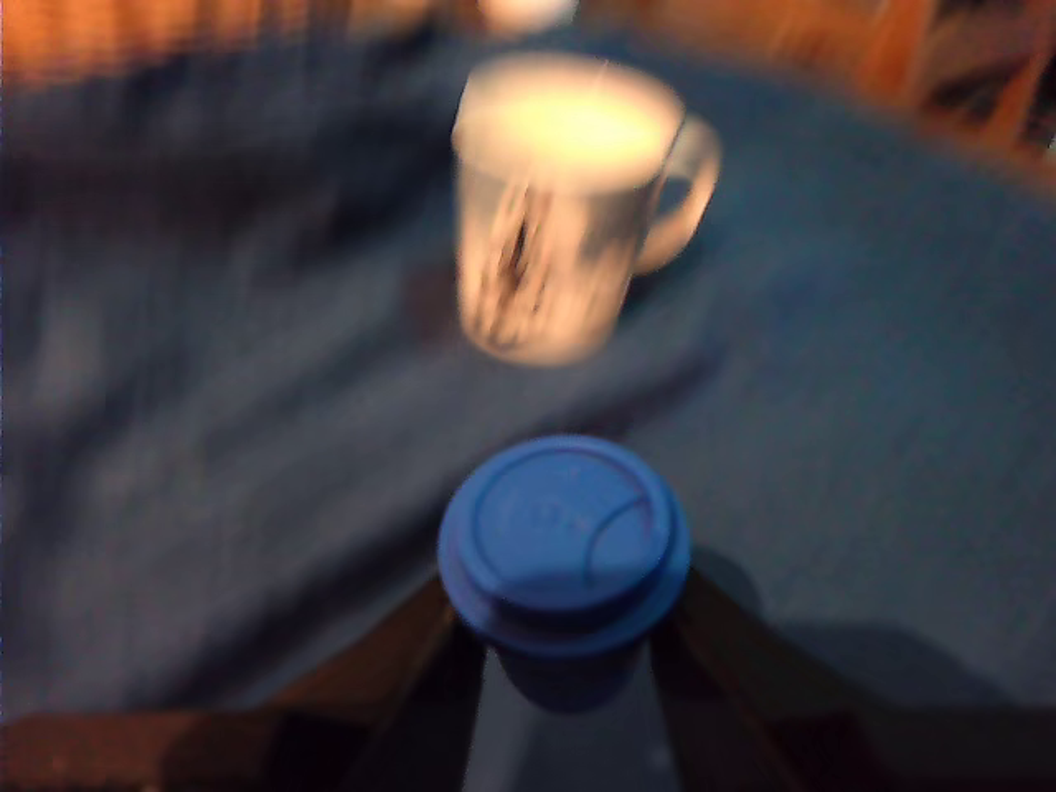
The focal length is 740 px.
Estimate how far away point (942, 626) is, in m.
0.221
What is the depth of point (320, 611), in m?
0.198
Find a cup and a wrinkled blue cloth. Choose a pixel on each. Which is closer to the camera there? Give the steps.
Cup: at (563, 553), depth ≈ 9.7 cm
Wrinkled blue cloth: at (251, 405), depth ≈ 25.1 cm
Depths: 9.7 < 25.1
Answer: cup
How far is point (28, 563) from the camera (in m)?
0.197
